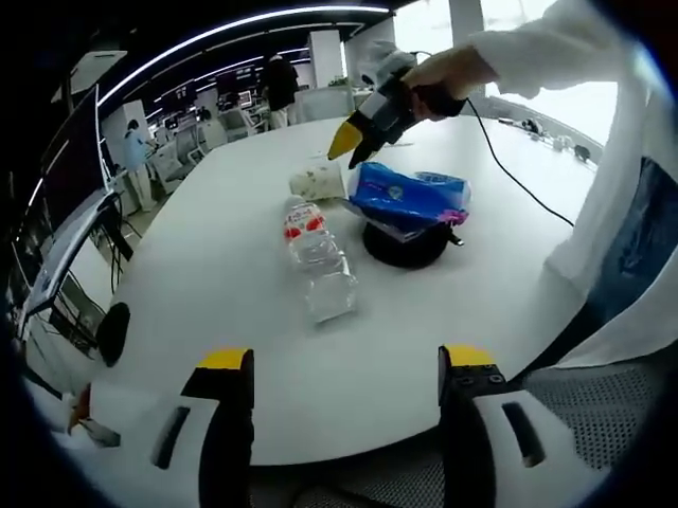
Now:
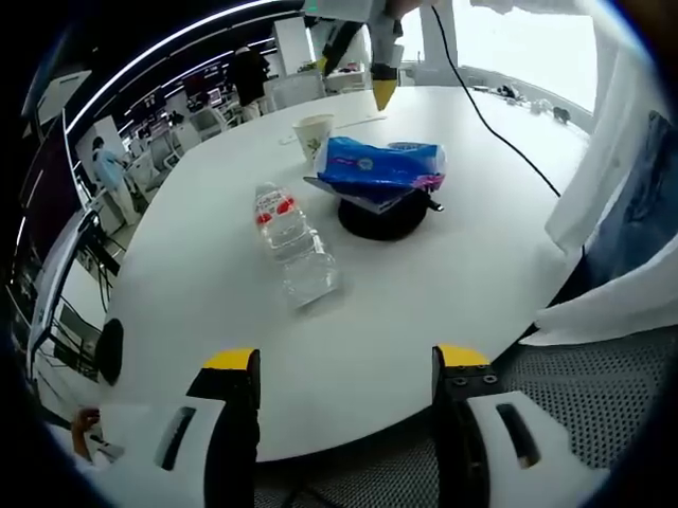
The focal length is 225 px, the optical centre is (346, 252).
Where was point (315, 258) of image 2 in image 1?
[339, 278]
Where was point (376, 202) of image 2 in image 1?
[402, 231]
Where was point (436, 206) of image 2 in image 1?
[457, 241]
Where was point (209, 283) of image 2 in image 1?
[226, 285]
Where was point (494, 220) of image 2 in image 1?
[508, 258]
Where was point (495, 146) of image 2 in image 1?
[515, 183]
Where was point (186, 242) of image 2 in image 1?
[206, 241]
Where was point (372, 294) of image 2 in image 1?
[388, 318]
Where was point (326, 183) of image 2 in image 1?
[357, 207]
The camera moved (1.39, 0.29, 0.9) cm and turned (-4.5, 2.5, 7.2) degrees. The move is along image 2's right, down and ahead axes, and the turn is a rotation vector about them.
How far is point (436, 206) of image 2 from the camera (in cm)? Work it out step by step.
Match in image 1: (457, 241)
Lens distortion: too large to triangulate
Estimated depth ≈ 22.9 cm
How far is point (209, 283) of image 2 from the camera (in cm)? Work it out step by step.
Match in image 1: (226, 285)
Lens distortion: too large to triangulate
Estimated depth ≈ 23.2 cm
